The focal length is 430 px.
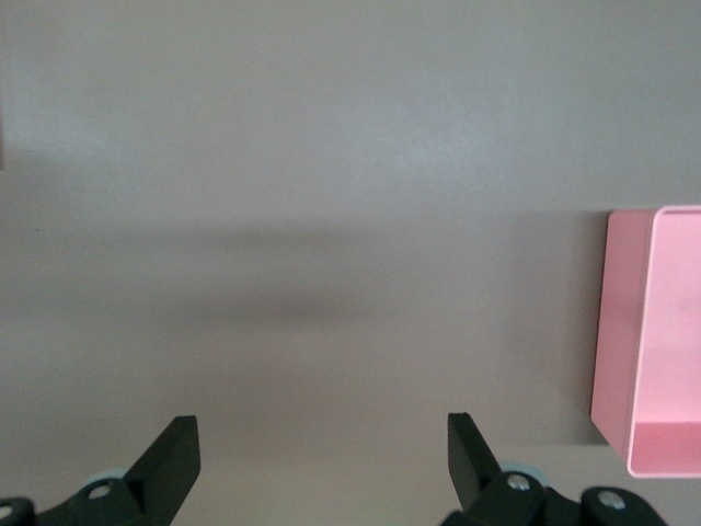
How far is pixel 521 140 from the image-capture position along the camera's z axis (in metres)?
0.526

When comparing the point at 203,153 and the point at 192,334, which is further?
the point at 192,334

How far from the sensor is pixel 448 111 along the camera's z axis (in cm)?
52.1

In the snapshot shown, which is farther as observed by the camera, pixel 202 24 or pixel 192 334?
pixel 192 334

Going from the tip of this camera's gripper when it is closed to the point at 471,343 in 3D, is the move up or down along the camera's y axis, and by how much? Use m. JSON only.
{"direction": "down", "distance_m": 0.047}

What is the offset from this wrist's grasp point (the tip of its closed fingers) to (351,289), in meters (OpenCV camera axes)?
(0.008, -0.026, 0.401)

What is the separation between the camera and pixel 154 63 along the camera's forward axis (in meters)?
0.518

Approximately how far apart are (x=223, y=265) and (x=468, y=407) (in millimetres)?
388

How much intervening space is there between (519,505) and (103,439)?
685 mm

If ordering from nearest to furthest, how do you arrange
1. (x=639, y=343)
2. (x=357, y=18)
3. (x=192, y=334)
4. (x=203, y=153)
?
1. (x=639, y=343)
2. (x=357, y=18)
3. (x=203, y=153)
4. (x=192, y=334)

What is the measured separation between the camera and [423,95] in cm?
51.9

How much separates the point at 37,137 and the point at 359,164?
41.4 cm

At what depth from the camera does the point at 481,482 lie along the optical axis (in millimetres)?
113

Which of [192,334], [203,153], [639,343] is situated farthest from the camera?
[192,334]

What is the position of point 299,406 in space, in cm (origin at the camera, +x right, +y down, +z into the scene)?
(-7.6, 19.9, 59.8)

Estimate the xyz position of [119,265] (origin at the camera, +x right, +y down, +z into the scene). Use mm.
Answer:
(-313, 1, 566)

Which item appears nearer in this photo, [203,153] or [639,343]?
[639,343]

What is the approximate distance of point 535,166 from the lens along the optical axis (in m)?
0.531

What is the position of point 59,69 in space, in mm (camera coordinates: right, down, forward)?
(-365, -243, 522)

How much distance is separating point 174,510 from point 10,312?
2.031ft

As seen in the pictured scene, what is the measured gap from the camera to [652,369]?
0.572 m

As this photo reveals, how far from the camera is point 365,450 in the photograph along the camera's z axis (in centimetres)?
60.8

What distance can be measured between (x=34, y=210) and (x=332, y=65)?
43.3 cm

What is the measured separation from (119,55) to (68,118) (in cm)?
10.5

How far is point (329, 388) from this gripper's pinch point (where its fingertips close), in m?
0.443

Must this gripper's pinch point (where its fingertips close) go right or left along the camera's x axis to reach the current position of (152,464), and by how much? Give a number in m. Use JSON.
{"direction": "left", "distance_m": 0.045}

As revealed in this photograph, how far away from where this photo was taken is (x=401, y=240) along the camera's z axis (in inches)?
21.74
